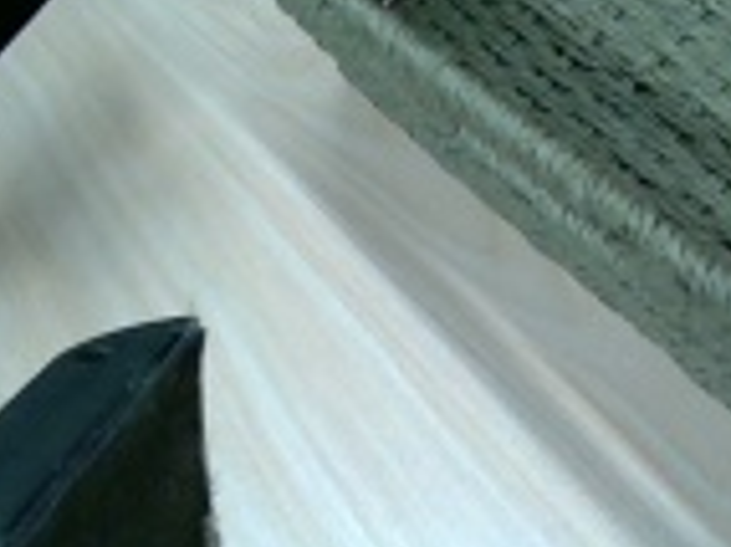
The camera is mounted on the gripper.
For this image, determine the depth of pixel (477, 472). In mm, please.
About 320 mm from the camera.
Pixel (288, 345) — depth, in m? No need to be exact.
Its depth is about 0.39 m.
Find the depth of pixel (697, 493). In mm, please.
278 mm from the camera.
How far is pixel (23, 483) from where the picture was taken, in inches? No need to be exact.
Around 3 in.
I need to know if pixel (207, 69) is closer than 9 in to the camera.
No
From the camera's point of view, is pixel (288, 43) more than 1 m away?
No
